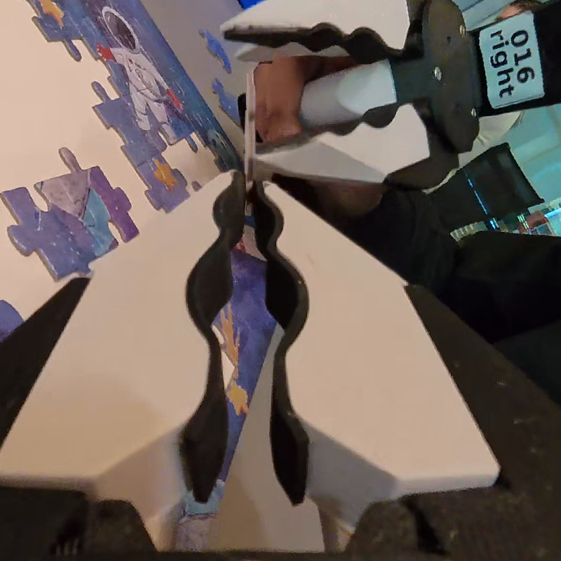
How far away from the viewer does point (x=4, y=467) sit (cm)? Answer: That's 6.6 centimetres.
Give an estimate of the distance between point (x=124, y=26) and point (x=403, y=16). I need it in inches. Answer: approx 6.1 inches
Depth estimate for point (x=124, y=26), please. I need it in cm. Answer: Maybe 27.7 centimetres.
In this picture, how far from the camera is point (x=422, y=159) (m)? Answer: The depth is 0.228 metres.
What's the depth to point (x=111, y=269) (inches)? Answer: Estimated at 3.8 inches.
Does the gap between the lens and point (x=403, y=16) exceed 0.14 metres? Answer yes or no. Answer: yes
